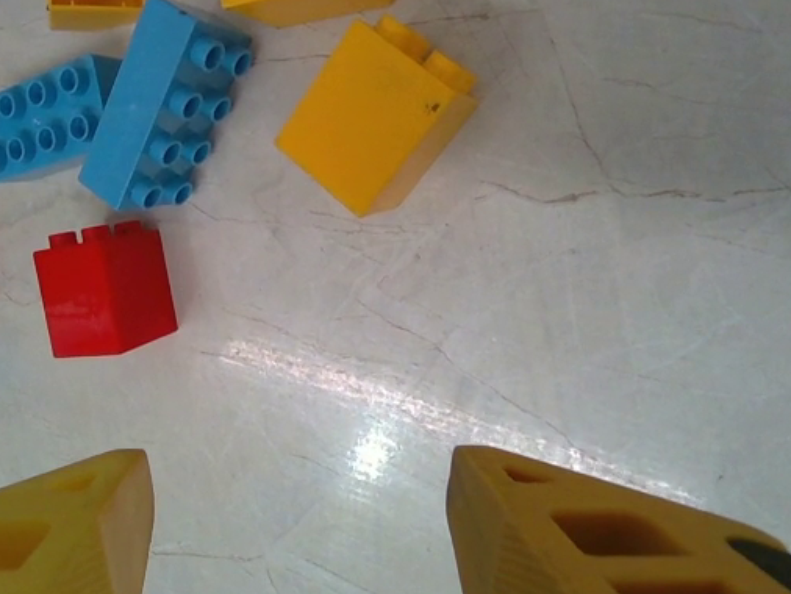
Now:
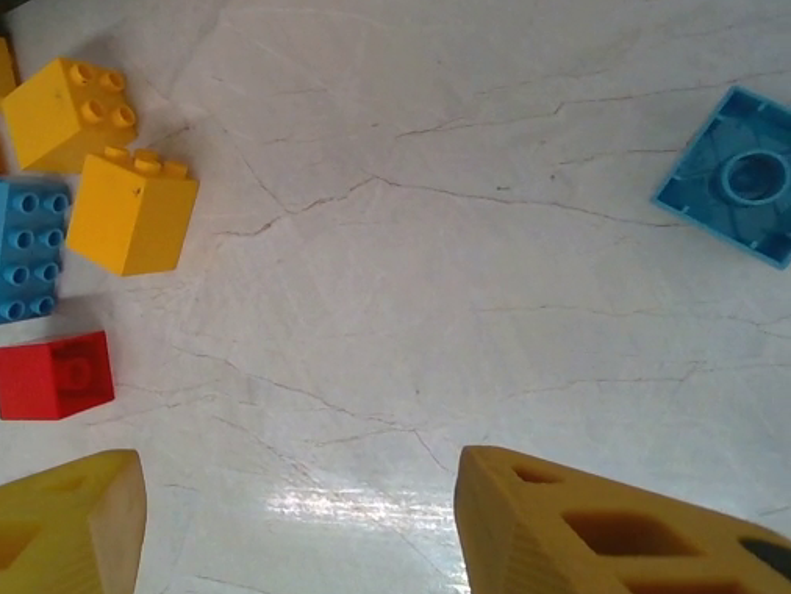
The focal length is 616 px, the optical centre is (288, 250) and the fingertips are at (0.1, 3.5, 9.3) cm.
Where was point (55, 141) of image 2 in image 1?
out of view
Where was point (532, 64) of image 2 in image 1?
out of view
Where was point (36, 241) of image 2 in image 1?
[201, 110]
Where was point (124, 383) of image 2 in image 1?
[267, 321]
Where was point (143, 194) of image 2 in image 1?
[438, 113]
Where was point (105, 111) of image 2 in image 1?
out of view
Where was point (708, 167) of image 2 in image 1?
out of view
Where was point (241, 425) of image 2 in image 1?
[428, 425]
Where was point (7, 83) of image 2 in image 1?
out of view
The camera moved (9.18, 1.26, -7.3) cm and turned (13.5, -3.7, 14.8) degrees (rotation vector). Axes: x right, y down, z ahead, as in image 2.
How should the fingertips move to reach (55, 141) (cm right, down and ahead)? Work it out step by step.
In image 1: out of view, so can't triangulate
Depth by eye: about 23.9 cm
Right of the camera = (x - centre x) * depth / focal length = (55 - 288) * 23.9 / 616 = -9.0 cm
Down from the camera = (y - centre y) * depth / focal length = (141 - 250) * 23.9 / 616 = -4.2 cm
From the fingertips = (right, down, depth) - fingertips = (-9.0, -4.2, 23.9) - (0.1, 3.5, 9.3) = (-9.1, -7.7, 14.6) cm
Between the fingers? no
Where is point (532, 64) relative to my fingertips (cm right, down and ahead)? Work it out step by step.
In image 1: out of view, so can't triangulate
Depth by eye: about 18.3 cm
Right of the camera = (x - centre x) * depth / focal length = (532 - 288) * 18.3 / 616 = 7.2 cm
Down from the camera = (y - centre y) * depth / focal length = (64 - 250) * 18.3 / 616 = -5.5 cm
From the fingertips = (right, down, depth) - fingertips = (7.2, -5.5, 18.3) - (0.1, 3.5, 9.3) = (7.1, -9.0, 9.0) cm
Between the fingers? no
